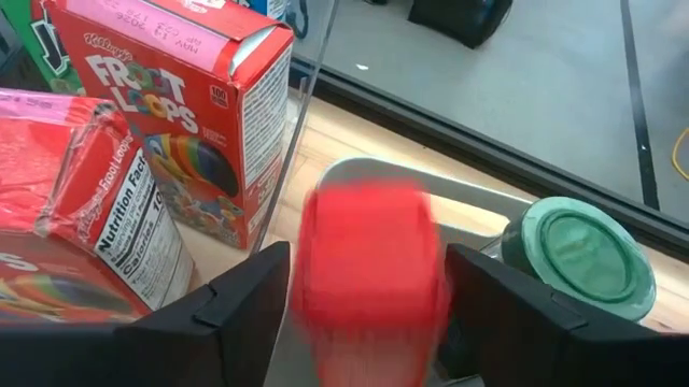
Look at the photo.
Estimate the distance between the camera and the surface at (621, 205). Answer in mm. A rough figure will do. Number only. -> 275
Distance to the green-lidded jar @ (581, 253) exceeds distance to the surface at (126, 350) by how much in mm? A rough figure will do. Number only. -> 77
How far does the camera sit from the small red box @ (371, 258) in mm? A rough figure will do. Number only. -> 104
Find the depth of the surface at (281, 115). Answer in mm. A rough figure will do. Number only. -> 152
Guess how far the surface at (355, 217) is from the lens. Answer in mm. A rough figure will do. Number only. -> 114
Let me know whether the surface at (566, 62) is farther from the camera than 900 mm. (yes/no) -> yes
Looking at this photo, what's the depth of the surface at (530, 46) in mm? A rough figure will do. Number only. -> 2284
